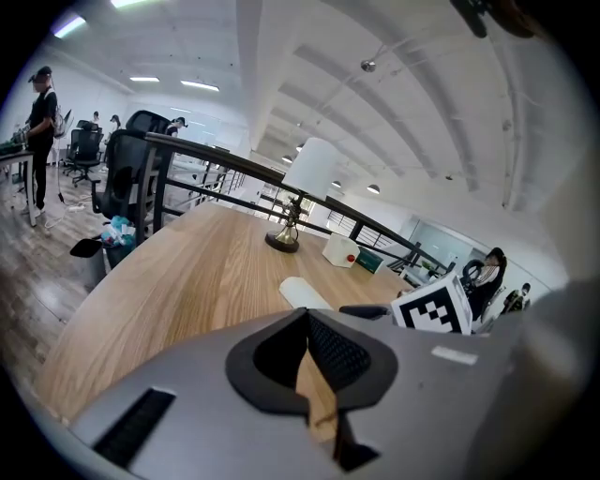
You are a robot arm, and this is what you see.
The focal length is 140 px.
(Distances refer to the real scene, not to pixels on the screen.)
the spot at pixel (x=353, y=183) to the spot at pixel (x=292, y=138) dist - 3.29 m
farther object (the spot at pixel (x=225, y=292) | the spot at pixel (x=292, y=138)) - the spot at pixel (x=292, y=138)
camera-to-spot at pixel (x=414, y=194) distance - 4.60 m
